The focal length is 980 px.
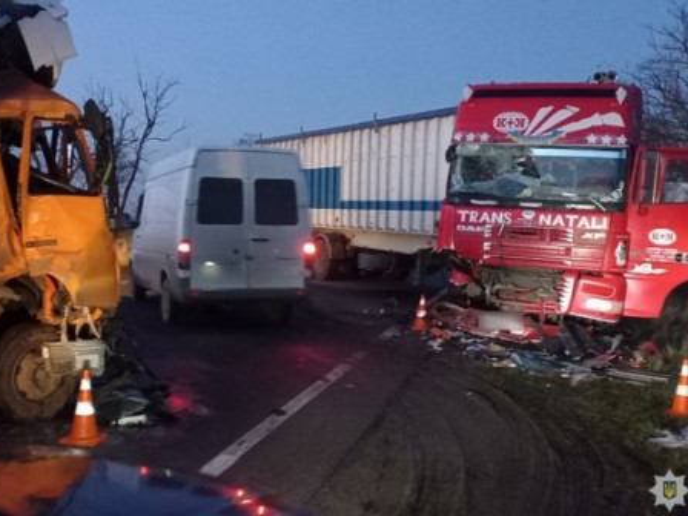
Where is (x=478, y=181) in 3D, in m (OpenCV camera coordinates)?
(1.80, -1.02, 13.31)

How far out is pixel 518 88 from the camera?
13.4 m

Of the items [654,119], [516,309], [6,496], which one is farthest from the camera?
[654,119]

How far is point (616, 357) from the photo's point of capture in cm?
1172

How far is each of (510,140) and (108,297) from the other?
6907mm

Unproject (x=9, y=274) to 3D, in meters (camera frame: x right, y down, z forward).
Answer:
(-2.55, 0.12, 7.30)

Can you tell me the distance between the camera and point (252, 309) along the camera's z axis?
15.9m

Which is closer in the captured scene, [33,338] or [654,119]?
[33,338]

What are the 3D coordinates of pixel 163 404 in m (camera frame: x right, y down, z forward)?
(-1.60, 1.30, 8.55)

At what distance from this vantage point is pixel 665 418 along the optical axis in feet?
28.6

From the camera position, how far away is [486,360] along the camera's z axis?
11.8 m

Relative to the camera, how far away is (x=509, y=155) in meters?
13.2

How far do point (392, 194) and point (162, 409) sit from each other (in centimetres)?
1198

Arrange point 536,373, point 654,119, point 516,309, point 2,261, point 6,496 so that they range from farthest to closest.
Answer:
point 654,119 > point 516,309 > point 536,373 > point 2,261 > point 6,496

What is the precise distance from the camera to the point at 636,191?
12435 mm

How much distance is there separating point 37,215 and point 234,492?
13.1 feet

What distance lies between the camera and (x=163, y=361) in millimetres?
11066

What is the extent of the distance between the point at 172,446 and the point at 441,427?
7.59 ft

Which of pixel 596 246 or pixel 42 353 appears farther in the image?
pixel 596 246

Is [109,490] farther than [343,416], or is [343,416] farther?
[343,416]

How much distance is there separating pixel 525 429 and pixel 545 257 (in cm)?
477

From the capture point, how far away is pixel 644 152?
1245cm

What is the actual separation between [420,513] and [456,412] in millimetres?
3138
